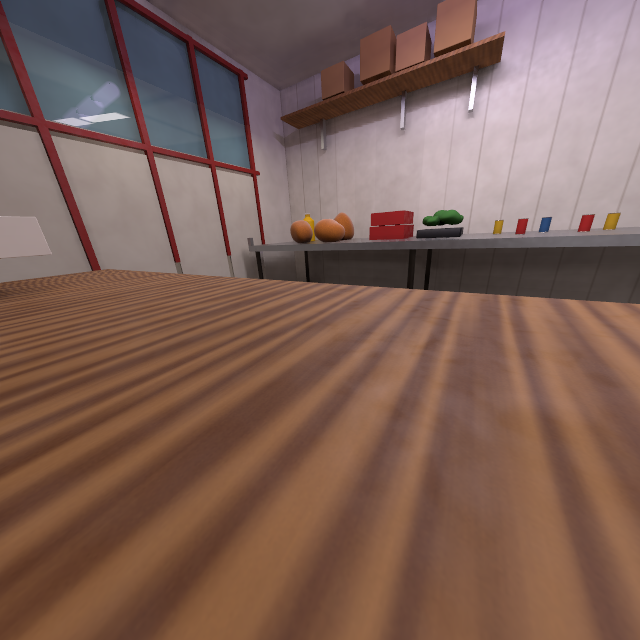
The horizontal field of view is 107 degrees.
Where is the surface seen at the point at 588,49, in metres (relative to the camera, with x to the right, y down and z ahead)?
(2.330, -2.347, 2.053)

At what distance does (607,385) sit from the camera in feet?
0.571

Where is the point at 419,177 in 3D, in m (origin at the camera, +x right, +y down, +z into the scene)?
(1.254, -1.795, 2.980)

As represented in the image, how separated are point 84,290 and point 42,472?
0.762 m

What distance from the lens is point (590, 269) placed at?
2474 millimetres

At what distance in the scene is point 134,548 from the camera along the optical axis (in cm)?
9.7

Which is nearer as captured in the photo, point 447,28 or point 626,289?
point 447,28

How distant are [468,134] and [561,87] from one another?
0.738 metres

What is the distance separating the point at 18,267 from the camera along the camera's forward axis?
164.2 cm

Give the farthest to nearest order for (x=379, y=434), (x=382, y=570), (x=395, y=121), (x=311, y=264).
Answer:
1. (x=311, y=264)
2. (x=395, y=121)
3. (x=379, y=434)
4. (x=382, y=570)

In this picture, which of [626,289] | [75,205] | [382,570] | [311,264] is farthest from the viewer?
[311,264]

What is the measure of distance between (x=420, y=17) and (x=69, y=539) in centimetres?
411.2

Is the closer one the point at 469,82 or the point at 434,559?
the point at 434,559

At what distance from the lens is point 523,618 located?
74 mm

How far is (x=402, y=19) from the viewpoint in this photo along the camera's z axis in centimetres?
243.6

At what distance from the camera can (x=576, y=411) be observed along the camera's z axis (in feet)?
0.500

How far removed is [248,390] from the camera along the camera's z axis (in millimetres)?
193

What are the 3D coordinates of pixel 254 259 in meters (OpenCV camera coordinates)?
(-0.954, -0.881, 3.445)

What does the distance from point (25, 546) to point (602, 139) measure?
3.835m

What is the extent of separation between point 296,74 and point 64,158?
299.2 cm

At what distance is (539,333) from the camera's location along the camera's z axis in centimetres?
25.9

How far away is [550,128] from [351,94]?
2062 millimetres

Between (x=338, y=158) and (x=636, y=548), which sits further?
(x=338, y=158)
